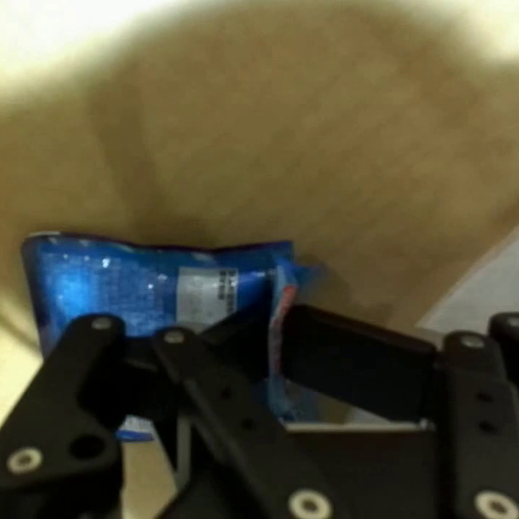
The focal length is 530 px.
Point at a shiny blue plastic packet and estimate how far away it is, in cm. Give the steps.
Position in the image: (158, 285)
Edges: (31, 296), (292, 254)
Size in the image = √((292 - 31)² + (296 - 254)²) = 264 px
True size ≈ 8.0 cm
Depth = focal length · true size / size in the image = 530 · 8.0 / 264 = 16.1 cm
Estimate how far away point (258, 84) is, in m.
0.14
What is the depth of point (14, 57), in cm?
15.0
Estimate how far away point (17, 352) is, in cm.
20.0
